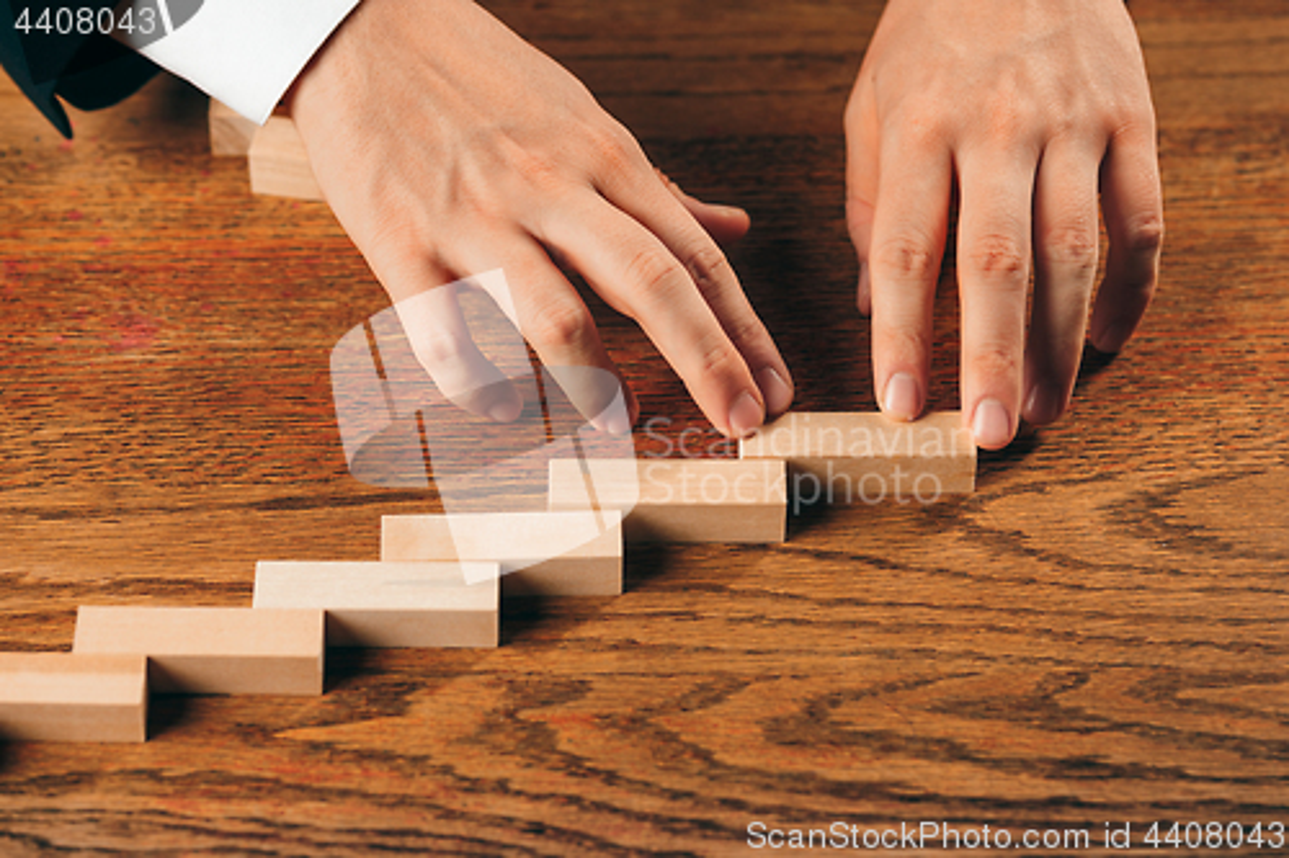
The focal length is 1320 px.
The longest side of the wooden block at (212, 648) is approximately 7.3 cm.
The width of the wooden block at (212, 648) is 2.5 cm.
